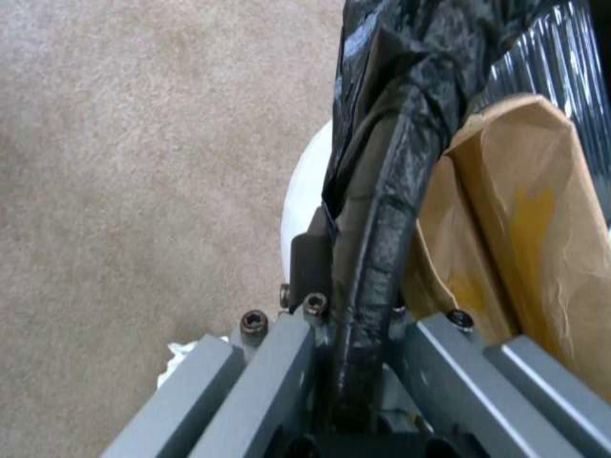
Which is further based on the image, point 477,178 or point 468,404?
point 477,178

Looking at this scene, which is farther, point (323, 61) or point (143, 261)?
point (323, 61)

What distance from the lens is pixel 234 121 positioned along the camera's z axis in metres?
0.543

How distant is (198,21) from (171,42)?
0.067m

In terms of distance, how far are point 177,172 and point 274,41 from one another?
0.303 m

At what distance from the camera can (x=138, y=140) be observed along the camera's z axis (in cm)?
46.3

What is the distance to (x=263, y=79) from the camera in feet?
1.954

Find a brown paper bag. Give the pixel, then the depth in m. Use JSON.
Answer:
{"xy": [522, 222], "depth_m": 0.127}

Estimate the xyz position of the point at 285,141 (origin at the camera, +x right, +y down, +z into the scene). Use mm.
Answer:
(-37, -118, 580)

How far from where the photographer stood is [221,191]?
49.8 cm

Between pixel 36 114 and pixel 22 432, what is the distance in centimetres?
29.7

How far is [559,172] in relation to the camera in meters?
0.112

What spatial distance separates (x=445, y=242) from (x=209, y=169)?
0.419 m

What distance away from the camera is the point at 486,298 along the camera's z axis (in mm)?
145

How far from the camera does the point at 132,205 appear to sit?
1.425ft

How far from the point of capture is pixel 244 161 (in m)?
0.531

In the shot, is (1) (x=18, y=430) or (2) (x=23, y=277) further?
(2) (x=23, y=277)

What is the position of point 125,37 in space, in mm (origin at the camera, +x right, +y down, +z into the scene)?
(-289, -227, 497)
